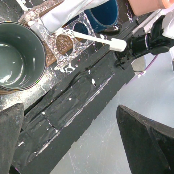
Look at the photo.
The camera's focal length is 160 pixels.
Would the hand remain short of the white tube at (66, 12) following a 5cm forward move along its axis? Reply YES or NO. -> YES
quick check: the grey mug at (11, 56) left or right of the tool tip -> left
How much more must the gripper move forward for its fingers to be level with the grey mug at (11, 56)? -> around 13.5cm
does the white toothbrush at (117, 45) fall within 13cm of gripper tips
Reply YES or NO. -> NO
In the direction the gripper is pointing, how far off is the black taped rail at (73, 98)? -> around 15.3cm
